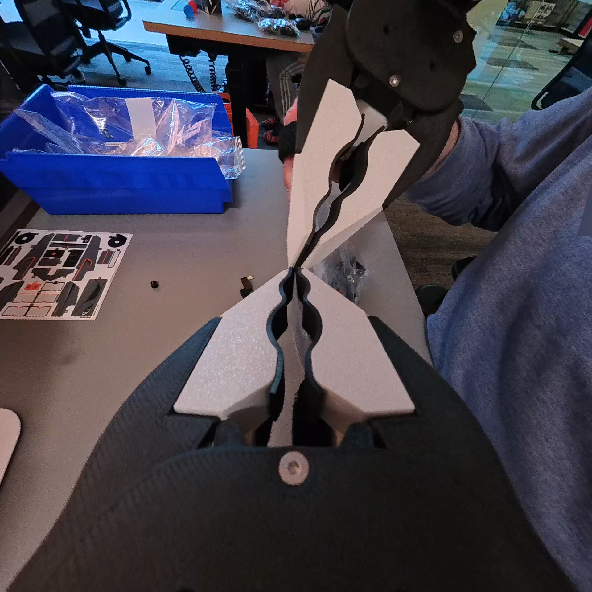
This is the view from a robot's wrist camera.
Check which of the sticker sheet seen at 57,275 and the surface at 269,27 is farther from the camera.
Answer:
The surface at 269,27.
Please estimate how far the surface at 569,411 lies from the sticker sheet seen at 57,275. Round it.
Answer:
~55 cm.
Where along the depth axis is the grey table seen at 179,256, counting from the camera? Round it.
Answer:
~37 cm.
